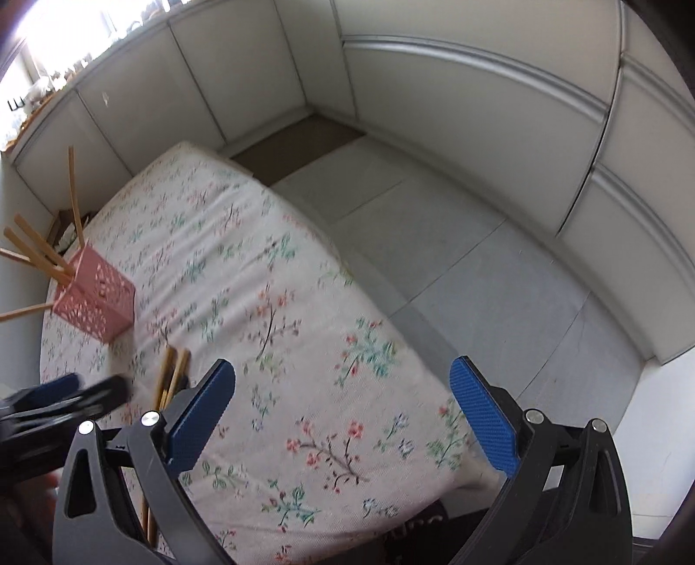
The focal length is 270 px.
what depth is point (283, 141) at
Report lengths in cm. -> 100.1 cm
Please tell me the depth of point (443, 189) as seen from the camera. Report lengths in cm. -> 68.5 cm
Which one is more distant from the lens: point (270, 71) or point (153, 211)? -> point (270, 71)
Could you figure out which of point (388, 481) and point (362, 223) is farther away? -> point (362, 223)
